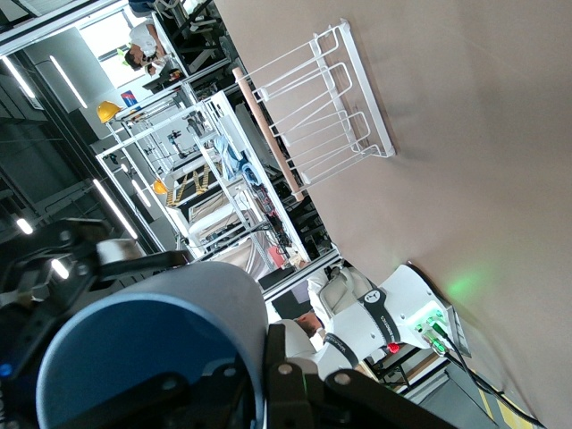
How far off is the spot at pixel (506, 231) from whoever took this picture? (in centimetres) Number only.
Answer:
46.2
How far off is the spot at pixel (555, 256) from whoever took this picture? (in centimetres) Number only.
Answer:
40.8
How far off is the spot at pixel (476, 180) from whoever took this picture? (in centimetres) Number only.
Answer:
46.3
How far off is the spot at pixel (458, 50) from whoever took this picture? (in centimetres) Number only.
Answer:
37.6
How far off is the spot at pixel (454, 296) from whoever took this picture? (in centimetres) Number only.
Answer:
71.2
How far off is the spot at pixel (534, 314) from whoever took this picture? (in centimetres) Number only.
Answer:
50.3
